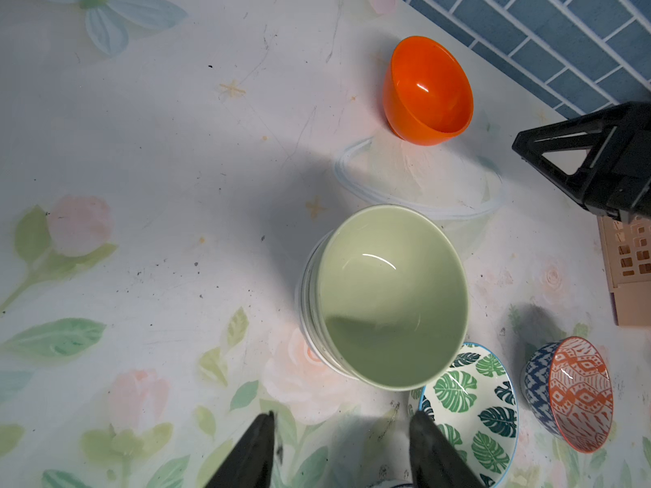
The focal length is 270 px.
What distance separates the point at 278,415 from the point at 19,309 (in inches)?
7.83

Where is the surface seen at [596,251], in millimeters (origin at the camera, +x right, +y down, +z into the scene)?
(478, 12, 451)

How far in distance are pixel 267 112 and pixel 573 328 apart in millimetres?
513

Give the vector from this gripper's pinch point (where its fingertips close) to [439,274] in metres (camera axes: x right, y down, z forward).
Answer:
(0.081, -0.033, 0.110)

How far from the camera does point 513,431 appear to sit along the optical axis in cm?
24.7

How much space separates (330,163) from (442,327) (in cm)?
19.5

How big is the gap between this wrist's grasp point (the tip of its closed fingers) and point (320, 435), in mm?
183

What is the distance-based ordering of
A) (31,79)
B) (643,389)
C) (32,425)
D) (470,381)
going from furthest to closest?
1. (643,389)
2. (470,381)
3. (31,79)
4. (32,425)

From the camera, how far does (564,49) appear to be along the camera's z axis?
0.43 m

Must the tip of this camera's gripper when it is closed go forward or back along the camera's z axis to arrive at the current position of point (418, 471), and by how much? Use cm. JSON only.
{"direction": "back", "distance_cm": 1.8}

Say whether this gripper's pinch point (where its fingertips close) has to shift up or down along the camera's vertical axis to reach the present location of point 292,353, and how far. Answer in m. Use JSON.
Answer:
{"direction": "down", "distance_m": 0.039}

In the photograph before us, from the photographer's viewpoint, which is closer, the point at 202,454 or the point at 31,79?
the point at 202,454

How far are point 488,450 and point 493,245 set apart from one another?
0.23 metres

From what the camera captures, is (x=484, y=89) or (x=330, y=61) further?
(x=484, y=89)

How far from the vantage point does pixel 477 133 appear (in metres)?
0.40

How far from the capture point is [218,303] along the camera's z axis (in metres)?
0.24

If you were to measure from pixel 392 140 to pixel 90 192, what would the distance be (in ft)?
0.98

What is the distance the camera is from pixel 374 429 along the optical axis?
0.26 m

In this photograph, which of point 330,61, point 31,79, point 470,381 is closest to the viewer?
point 31,79

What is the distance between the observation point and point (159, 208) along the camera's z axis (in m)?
0.24

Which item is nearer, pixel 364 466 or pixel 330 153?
pixel 364 466

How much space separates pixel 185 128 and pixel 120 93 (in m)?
0.05

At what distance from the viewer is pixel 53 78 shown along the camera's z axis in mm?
237

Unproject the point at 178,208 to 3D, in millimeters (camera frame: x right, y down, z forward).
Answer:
(-125, -28, 245)

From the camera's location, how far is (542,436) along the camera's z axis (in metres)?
0.33

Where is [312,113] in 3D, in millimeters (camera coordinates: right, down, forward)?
(-13, -133, 310)

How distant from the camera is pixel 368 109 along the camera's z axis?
0.34m
